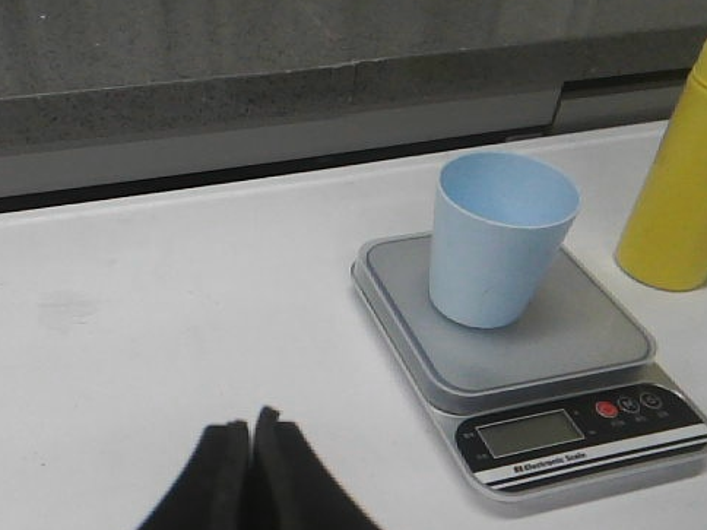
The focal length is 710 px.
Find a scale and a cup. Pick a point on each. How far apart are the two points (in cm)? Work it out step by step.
Scale: at (555, 402), depth ≈ 40.7 cm
Cup: at (506, 209), depth ≈ 42.8 cm
Offset in the image plane ≈ 11.4 cm
Depth offset = 42.8 − 40.7 = 2.1 cm
Total distance = √(offset in the image plane² + depth offset²) = √(11.4² + 2.1²) = 11.6 cm
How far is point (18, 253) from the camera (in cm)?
53.7
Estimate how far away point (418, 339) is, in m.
0.425
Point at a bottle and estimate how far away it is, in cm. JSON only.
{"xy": [665, 250], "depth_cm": 49.6}
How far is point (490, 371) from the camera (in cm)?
40.5
